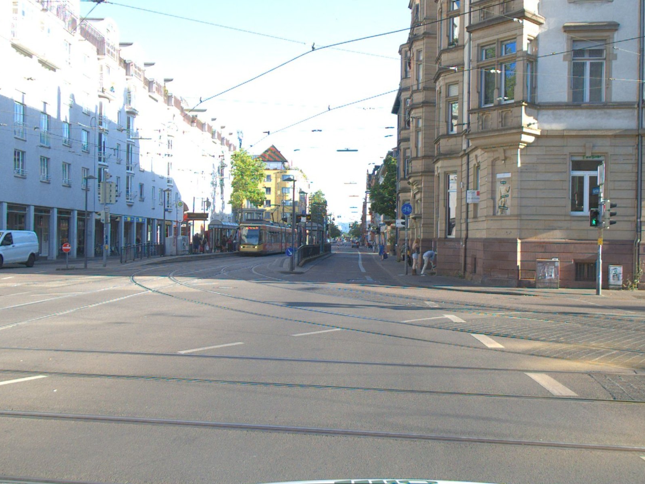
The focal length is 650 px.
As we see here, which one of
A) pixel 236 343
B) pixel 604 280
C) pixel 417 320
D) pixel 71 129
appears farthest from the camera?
pixel 71 129

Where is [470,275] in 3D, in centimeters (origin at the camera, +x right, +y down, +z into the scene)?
(632, 137, 2752)

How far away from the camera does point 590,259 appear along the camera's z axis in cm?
2326

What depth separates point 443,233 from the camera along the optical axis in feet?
101

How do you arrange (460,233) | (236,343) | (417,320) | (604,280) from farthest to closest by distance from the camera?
(460,233) → (604,280) → (417,320) → (236,343)

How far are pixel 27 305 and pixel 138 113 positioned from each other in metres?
49.4

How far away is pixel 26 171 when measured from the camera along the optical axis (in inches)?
1634

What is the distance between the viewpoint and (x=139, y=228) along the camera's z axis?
2883 inches

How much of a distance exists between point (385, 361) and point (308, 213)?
4364 centimetres

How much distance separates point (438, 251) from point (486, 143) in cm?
776

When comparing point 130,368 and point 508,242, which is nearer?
point 130,368

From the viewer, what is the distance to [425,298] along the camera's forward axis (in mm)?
17668

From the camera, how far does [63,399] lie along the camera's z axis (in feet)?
20.7

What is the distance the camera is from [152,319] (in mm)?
12108

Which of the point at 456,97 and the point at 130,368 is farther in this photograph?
the point at 456,97

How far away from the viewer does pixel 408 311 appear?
1435 cm

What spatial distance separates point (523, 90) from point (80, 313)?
16907 mm

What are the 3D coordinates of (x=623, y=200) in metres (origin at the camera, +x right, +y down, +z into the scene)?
(10.91, -1.43, 23.10)

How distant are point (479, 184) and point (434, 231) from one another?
528 cm

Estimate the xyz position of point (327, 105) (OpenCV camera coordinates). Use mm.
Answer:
(171, -4084, 20486)

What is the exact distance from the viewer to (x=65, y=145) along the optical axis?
47.1 meters

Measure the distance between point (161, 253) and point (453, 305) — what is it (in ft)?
110

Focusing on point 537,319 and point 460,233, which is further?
point 460,233
